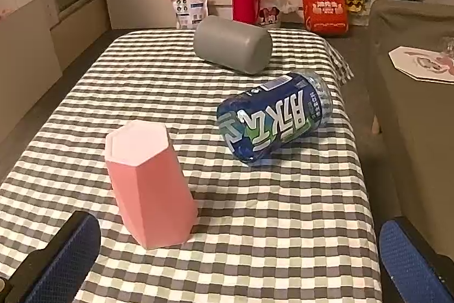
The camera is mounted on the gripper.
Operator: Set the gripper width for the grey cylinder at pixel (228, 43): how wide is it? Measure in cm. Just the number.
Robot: 6.7
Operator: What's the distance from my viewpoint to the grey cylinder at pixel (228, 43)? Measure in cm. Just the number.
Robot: 46.7
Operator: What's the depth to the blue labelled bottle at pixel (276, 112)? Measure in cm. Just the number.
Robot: 32.2
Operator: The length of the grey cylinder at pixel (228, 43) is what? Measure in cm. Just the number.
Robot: 11.7
